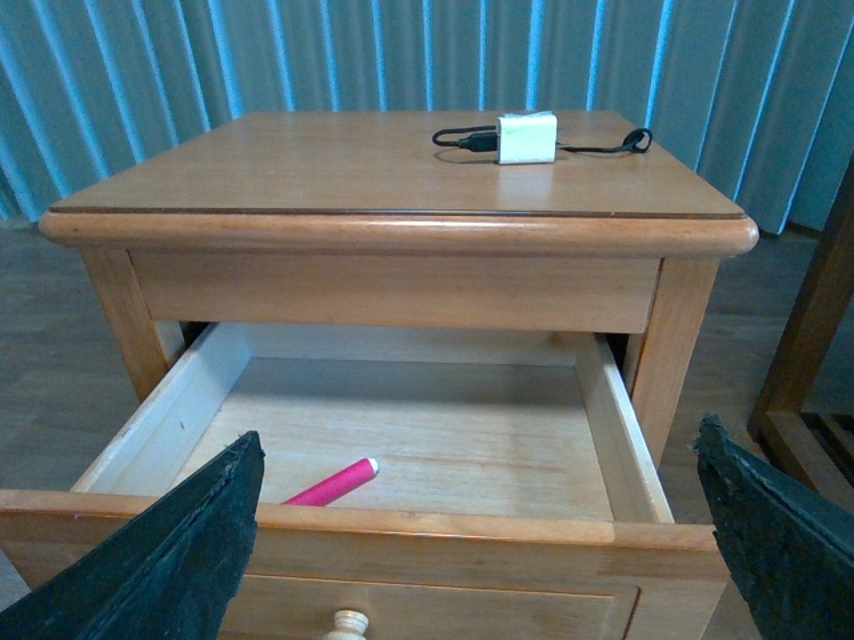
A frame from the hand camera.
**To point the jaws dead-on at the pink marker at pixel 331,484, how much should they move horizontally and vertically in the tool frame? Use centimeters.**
Shift 8.1 cm left and 23.5 cm down.

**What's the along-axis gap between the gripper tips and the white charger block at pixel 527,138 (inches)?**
15.3 in from the fingertips.

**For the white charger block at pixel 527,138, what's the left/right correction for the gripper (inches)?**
About 2.9 in right, I think.

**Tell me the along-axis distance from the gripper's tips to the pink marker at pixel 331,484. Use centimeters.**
21.1 cm in the pointing direction.

